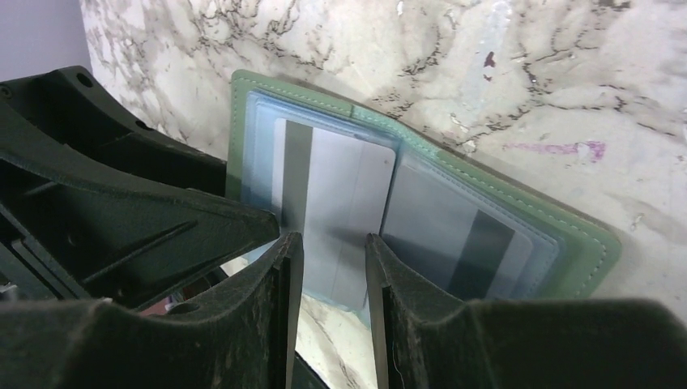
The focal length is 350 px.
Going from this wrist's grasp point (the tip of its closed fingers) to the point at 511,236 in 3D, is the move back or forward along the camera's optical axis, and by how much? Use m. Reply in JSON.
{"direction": "back", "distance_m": 0.035}

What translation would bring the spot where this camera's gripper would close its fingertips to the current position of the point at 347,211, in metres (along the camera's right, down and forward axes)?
(0.006, -0.013, 0.005)

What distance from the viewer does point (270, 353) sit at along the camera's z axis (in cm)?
8.6

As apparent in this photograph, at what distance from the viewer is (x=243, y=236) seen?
0.16 metres

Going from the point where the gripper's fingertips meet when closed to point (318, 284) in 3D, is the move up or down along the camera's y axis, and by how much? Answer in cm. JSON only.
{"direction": "down", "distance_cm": 2.5}

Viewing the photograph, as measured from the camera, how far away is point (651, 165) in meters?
0.09

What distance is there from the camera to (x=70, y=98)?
0.16 metres

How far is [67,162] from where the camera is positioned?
0.13 m

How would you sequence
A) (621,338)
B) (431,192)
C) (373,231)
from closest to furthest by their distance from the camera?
(621,338) → (431,192) → (373,231)

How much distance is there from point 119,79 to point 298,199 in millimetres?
339

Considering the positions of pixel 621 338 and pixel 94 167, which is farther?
pixel 94 167

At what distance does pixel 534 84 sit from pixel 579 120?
0.62 inches

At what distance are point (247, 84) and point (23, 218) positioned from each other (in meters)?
0.10

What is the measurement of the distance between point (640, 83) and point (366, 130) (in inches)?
3.31

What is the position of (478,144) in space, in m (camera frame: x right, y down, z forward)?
(0.044, -0.017, 0.116)

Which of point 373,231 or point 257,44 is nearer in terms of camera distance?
point 373,231

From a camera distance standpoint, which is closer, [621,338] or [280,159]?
[621,338]

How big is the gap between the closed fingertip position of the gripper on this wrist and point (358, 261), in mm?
21

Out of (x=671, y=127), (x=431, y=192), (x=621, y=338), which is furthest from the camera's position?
(x=431, y=192)

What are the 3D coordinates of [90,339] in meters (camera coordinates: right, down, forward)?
(-0.023, 0.013, 0.032)

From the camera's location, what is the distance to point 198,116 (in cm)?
26.2

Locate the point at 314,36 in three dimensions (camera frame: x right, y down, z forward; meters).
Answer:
(-0.014, -0.072, 0.156)

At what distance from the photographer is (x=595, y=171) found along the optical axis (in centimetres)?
9.5

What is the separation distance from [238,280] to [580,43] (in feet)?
0.36

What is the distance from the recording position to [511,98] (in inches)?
4.15

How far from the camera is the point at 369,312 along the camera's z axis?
17.6 centimetres

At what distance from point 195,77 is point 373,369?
0.735 ft
